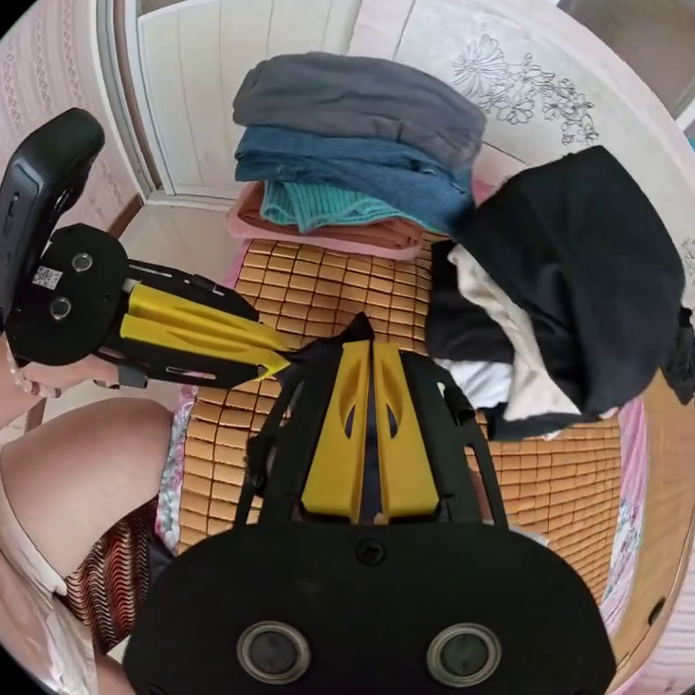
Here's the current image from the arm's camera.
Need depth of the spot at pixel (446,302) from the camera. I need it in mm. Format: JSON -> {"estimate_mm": 286}
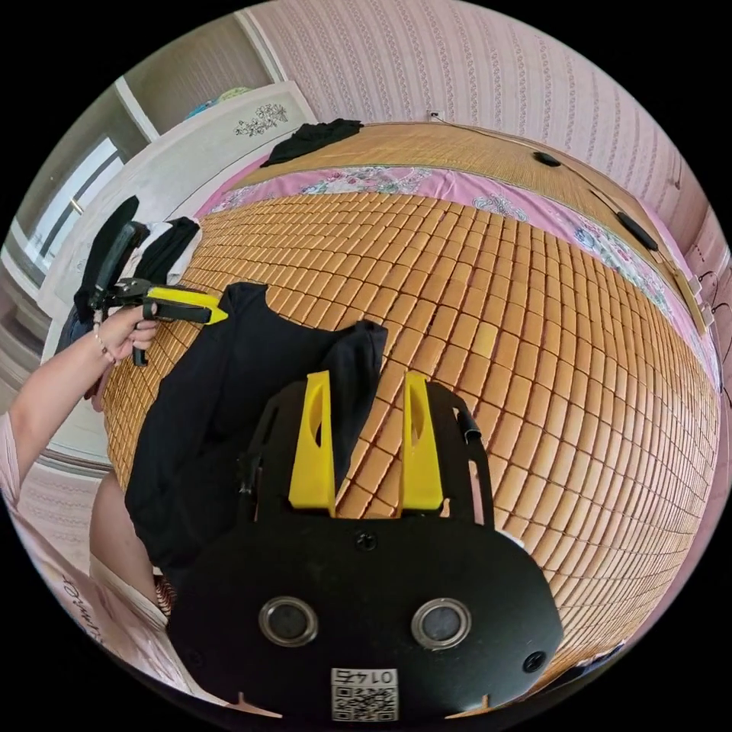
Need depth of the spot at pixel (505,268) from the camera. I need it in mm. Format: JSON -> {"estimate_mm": 209}
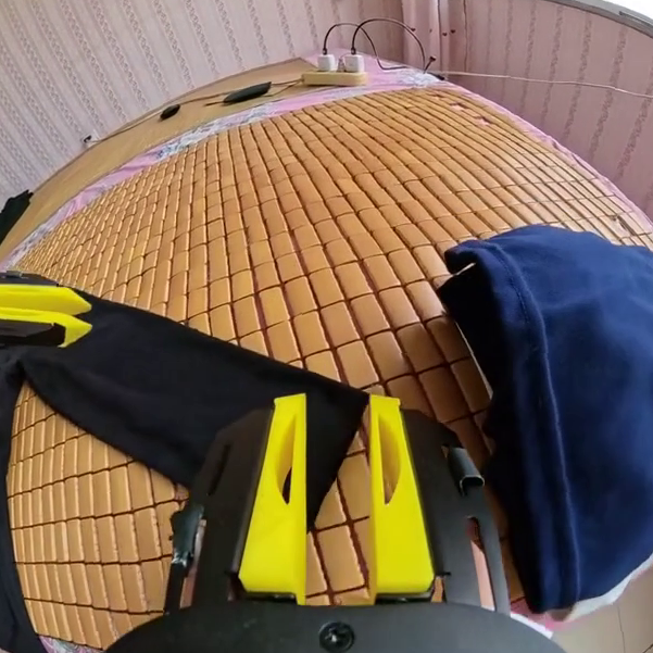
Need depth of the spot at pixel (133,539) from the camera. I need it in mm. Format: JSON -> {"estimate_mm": 163}
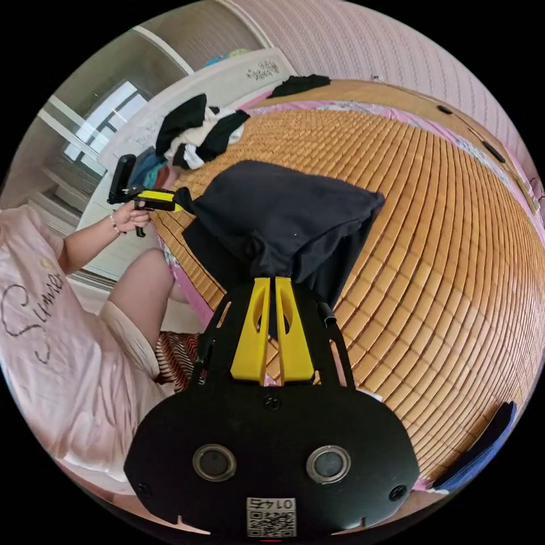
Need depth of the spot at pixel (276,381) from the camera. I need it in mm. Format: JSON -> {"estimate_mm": 203}
